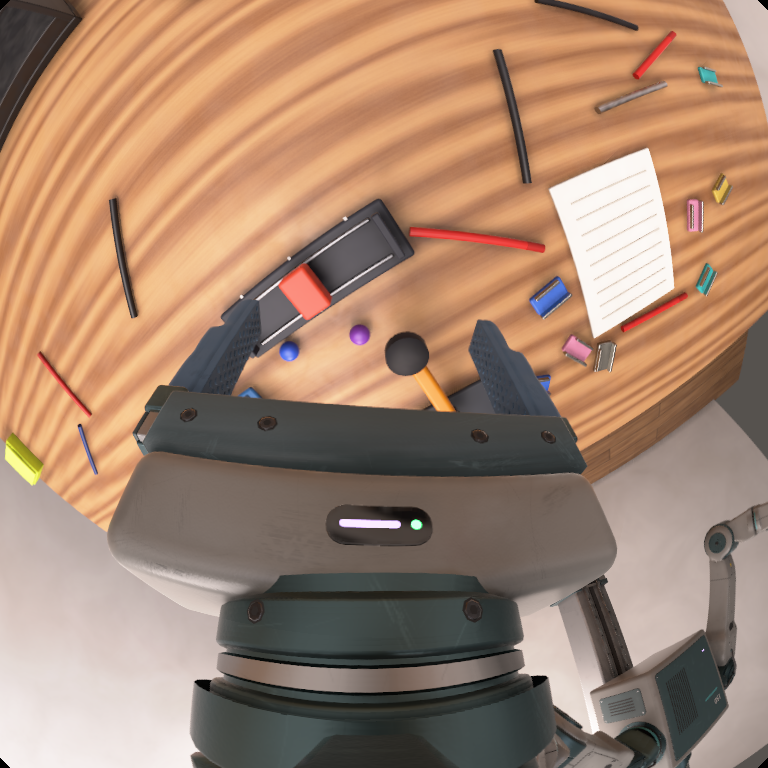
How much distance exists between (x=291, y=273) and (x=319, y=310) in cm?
4.6

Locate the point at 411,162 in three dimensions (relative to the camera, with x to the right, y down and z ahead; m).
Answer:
(0.027, -0.217, 0.264)

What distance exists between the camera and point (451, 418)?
7.9 cm

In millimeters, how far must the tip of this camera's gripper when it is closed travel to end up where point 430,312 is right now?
215

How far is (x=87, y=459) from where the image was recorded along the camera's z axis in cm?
47.9

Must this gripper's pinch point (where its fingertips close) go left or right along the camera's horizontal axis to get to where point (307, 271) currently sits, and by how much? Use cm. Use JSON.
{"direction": "left", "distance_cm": 6.3}

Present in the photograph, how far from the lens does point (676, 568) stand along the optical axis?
3.803 feet

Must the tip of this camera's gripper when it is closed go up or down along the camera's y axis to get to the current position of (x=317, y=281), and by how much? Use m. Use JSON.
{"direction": "up", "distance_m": 0.068}

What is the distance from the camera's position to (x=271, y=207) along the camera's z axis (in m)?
0.28

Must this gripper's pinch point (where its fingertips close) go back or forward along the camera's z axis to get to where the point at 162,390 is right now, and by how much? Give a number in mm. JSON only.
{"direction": "back", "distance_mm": 75}

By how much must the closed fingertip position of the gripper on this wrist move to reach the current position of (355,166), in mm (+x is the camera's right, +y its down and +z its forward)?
(-20, -181, 103)

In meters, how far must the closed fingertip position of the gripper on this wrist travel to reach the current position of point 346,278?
0.18

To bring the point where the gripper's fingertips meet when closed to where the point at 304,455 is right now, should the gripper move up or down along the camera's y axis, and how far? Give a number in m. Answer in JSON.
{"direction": "down", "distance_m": 0.045}

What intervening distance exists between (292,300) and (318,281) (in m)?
0.03

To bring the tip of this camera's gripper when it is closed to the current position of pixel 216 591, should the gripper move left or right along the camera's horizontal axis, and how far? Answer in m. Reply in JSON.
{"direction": "left", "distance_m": 0.021}

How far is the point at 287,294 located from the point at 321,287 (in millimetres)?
33

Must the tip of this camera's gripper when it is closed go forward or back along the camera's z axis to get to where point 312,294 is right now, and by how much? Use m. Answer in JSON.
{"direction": "forward", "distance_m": 0.132}

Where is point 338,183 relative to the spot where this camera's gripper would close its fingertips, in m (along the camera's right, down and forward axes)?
(-0.037, -0.166, 0.112)

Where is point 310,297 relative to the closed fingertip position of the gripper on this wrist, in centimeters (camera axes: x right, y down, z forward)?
(-6.2, -5.2, 13.4)

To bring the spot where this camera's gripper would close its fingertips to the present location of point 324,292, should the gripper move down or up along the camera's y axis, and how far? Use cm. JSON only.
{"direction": "up", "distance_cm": 5.8}
